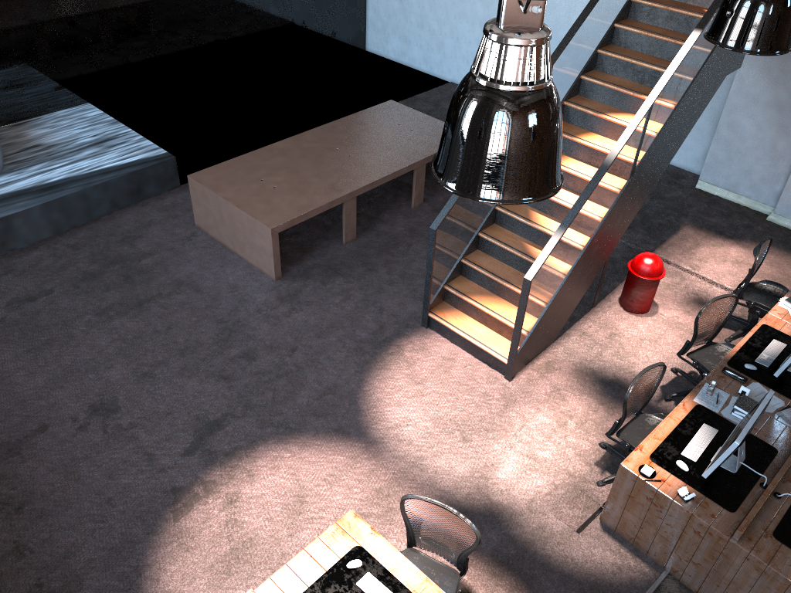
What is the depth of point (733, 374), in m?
6.031
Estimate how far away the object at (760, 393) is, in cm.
586.2
